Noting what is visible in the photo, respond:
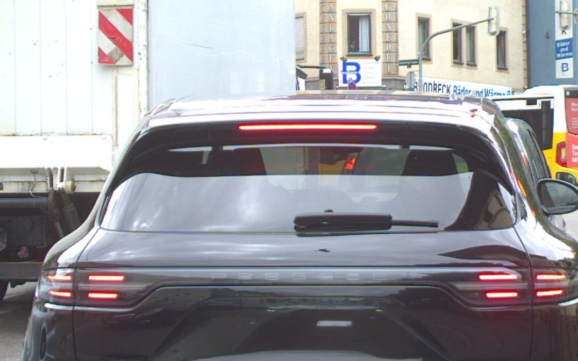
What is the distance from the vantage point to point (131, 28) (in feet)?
43.2

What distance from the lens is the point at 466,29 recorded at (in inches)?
2854

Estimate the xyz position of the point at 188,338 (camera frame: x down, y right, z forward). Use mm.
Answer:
(481, -306, 5664)

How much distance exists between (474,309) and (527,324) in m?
0.18

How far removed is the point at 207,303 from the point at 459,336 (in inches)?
30.1

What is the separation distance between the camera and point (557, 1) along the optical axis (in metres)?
78.2

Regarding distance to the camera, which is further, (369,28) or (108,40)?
(369,28)

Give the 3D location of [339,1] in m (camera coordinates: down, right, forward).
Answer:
(-6.67, 1.89, 69.02)

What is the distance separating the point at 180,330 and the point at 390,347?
0.64 metres

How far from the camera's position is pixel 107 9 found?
1325 centimetres

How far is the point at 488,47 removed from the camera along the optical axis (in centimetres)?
7451

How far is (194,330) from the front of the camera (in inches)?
220

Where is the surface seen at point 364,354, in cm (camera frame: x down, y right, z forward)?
(53, 23, 560)

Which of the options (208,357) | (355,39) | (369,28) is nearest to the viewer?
(208,357)

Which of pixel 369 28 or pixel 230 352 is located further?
pixel 369 28

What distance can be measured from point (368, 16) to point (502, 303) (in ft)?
226

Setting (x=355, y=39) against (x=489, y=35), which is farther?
(x=489, y=35)

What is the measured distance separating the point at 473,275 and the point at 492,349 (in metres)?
0.23

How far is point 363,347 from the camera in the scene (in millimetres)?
5602

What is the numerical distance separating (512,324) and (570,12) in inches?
2897

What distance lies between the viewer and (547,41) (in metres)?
78.3

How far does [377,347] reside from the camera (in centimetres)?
560

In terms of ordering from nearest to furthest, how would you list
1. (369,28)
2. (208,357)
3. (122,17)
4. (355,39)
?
(208,357) < (122,17) < (355,39) < (369,28)
